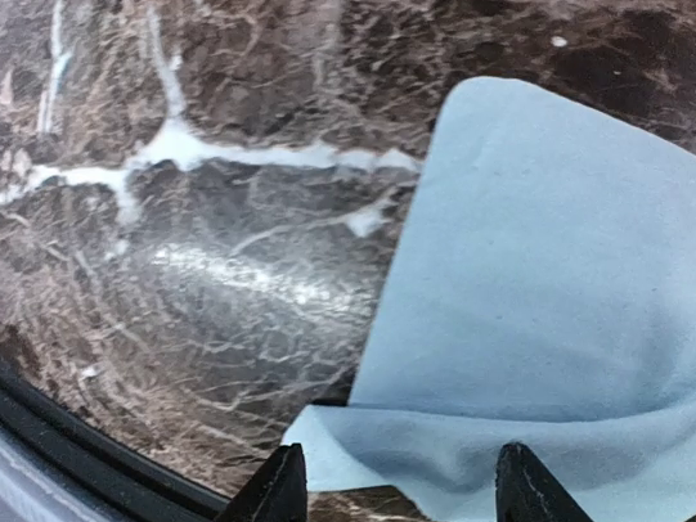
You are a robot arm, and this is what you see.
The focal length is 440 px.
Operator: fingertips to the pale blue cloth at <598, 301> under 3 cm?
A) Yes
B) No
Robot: B) No
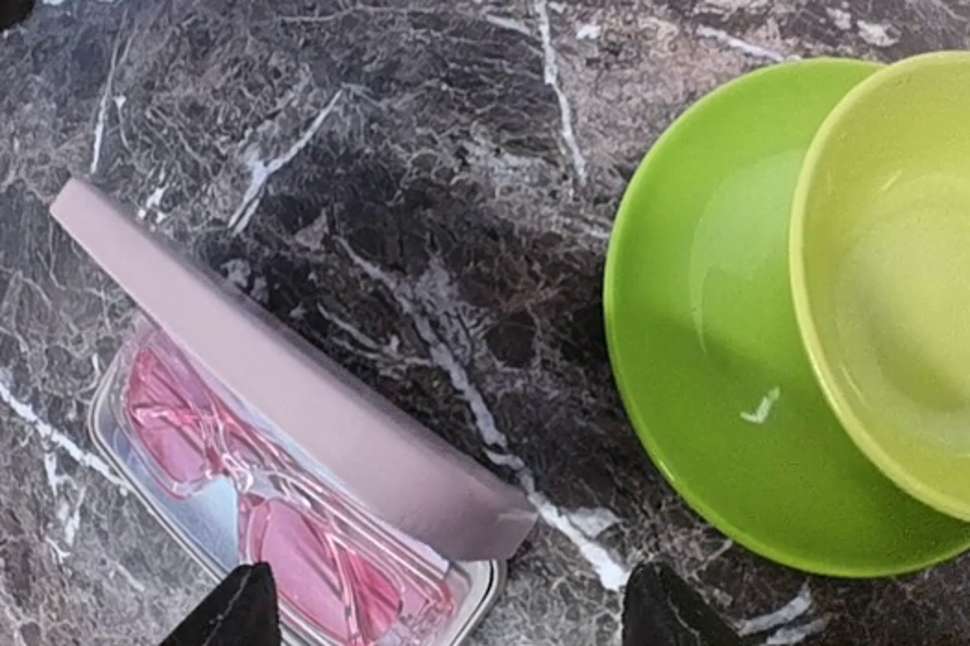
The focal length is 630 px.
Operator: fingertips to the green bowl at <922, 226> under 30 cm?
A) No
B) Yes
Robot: B) Yes
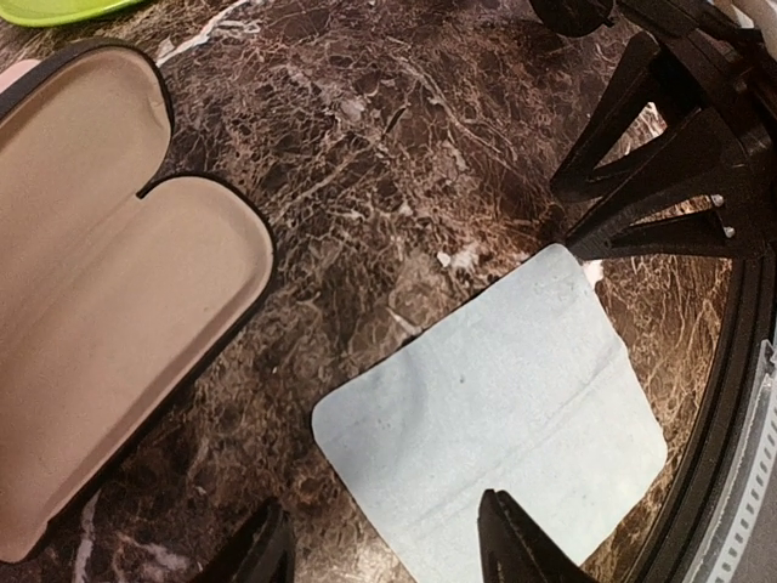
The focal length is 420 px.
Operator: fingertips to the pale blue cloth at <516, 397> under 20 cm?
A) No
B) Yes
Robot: B) Yes
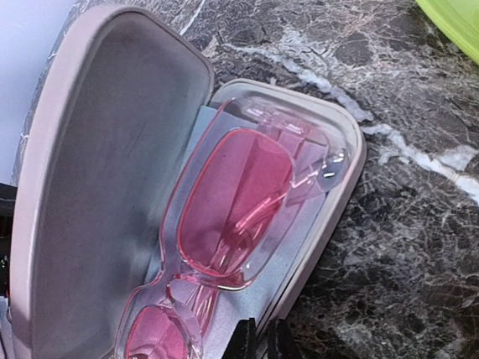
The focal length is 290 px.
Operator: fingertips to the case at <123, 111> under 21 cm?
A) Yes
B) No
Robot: A) Yes
